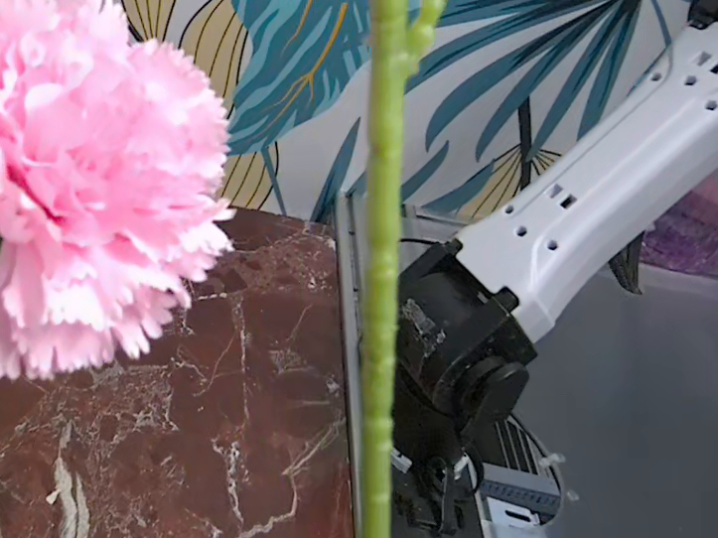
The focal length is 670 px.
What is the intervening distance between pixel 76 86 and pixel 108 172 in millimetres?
17

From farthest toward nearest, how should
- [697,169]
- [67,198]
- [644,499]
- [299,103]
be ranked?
[299,103] > [644,499] > [697,169] > [67,198]

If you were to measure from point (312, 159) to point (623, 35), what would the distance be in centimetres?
31.4

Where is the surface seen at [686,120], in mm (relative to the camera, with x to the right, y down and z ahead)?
(175, -82, 436)

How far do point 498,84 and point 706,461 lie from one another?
0.349 meters

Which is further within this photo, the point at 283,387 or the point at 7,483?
the point at 283,387

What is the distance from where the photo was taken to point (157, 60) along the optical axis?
12.7 centimetres

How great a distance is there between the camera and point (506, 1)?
0.678 metres

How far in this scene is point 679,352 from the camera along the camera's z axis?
0.734 meters

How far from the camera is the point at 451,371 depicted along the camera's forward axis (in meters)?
0.430

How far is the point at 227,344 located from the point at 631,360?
371 millimetres

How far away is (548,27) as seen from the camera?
0.698m

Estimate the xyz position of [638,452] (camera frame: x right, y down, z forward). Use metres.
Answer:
(0.202, 0.128, 0.616)

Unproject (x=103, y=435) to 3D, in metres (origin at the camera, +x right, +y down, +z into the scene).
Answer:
(-0.181, 0.112, 0.456)

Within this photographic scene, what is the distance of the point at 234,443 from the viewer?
0.494 m

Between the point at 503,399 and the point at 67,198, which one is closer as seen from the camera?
the point at 67,198

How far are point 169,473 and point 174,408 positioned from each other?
53 millimetres

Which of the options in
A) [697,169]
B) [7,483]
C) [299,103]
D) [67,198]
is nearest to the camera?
[67,198]

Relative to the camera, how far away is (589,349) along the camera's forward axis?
696 millimetres

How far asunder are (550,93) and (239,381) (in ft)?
1.408

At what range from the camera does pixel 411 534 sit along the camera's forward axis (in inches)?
18.81

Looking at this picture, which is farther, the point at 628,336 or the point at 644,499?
the point at 628,336

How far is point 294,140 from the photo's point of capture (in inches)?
29.19
